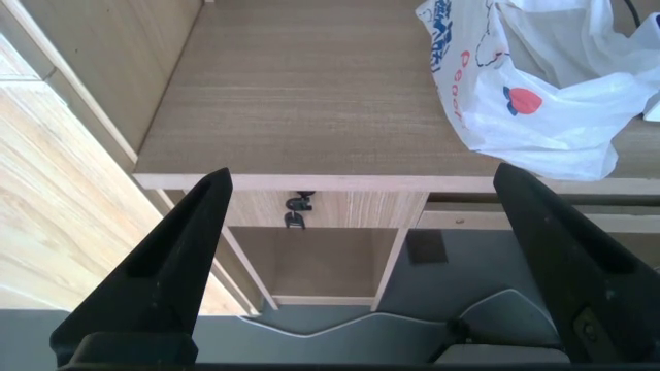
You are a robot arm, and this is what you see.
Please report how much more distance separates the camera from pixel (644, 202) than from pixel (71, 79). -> Around 13.9 centimeters
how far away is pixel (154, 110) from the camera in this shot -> Around 39.9 centimeters
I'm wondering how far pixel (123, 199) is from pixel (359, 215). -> Around 29.1 centimeters
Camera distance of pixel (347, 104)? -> Around 40.3 centimeters
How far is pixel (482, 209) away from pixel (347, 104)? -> Around 22.1 centimeters
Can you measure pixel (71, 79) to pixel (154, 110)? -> Around 11.9 centimeters
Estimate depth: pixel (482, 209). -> Around 44.0 centimeters
